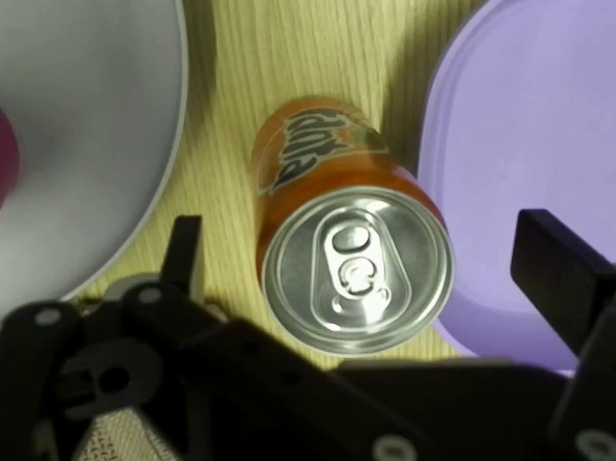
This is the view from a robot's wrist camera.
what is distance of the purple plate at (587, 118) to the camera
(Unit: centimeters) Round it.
Roughly 25cm.
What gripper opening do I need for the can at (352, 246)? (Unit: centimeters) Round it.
5cm or so.
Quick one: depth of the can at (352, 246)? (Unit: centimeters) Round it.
Estimated at 16cm.
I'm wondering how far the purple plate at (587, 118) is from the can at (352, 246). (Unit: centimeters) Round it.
Approximately 16cm.
